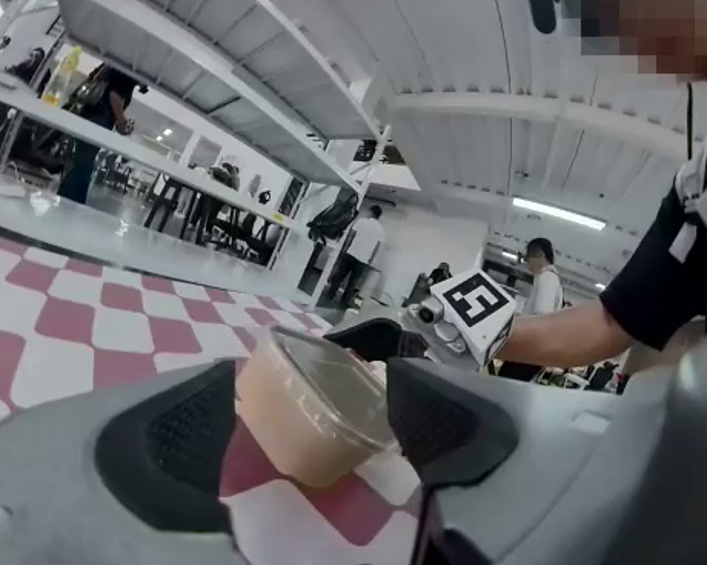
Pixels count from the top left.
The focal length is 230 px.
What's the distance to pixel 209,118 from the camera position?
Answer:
1.10 metres
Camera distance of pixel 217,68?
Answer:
0.57 metres
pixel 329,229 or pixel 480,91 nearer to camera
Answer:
Pixel 329,229
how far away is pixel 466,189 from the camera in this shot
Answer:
3.85 metres
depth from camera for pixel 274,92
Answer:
1.32 metres
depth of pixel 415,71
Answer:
1.82 metres
